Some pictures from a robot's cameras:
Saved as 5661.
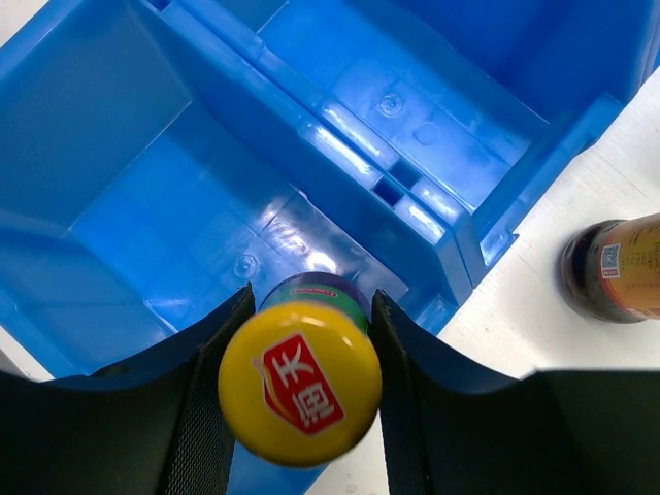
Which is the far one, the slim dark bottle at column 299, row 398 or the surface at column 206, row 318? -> The surface at column 206, row 318.
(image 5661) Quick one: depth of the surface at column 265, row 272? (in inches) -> 10.7 in.
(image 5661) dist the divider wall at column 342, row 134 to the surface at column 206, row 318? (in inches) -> 3.9 in.
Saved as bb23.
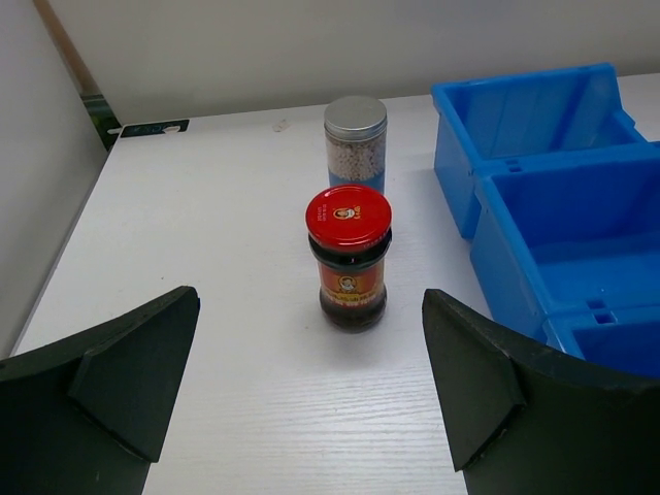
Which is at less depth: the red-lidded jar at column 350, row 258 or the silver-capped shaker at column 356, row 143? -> The red-lidded jar.
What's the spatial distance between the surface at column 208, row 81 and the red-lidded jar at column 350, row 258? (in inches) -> 18.8 in.
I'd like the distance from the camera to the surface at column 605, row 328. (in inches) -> 10.2 in.
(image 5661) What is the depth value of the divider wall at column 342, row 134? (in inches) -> 6.7 in.
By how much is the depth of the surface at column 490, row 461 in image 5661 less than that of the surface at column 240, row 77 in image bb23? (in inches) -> 23.2 in.
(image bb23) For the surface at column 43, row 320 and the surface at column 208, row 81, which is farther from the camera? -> The surface at column 208, row 81.
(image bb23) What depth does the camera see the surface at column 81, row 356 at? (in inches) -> 3.3 in.
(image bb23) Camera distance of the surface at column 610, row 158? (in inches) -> 14.0 in.
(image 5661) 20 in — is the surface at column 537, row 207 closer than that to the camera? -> Yes.
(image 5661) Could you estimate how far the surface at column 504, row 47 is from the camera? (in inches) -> 10.1 in.
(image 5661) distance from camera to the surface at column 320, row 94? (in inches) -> 6.8 in.
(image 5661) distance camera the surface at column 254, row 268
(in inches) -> 10.8 in.
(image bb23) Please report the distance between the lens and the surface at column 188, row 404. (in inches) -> 14.3 in.
